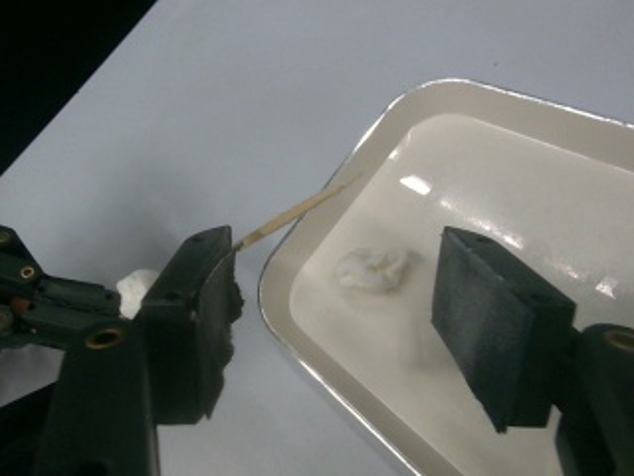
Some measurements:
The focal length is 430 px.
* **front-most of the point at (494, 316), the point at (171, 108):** point at (494, 316)
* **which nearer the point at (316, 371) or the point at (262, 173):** point at (316, 371)
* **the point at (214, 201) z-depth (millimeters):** 271
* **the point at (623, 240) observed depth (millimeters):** 170
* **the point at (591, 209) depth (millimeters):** 180
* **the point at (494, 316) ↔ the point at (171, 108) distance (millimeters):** 316
